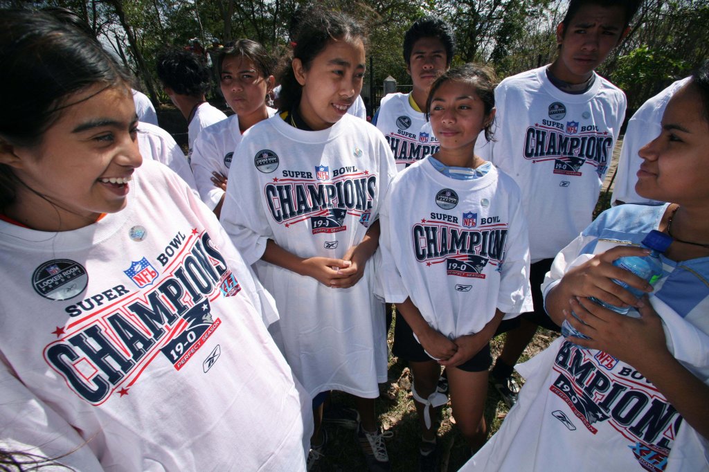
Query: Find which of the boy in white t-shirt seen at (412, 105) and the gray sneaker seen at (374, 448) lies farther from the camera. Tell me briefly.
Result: Probably the boy in white t-shirt.
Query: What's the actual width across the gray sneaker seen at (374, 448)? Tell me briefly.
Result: roughly 0.4 feet
